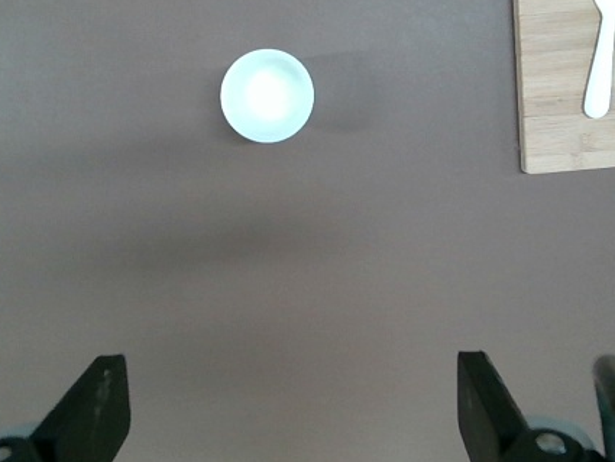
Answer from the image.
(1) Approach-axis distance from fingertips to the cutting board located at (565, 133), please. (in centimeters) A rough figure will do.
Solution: Around 37 cm to go.
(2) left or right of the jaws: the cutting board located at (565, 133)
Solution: right
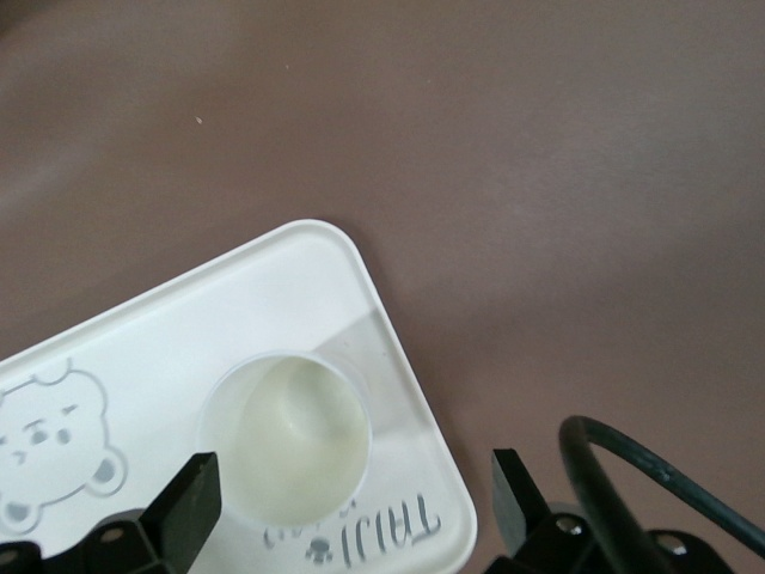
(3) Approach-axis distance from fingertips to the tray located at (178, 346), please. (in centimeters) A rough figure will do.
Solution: Around 13 cm to go.
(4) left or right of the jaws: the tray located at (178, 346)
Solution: left
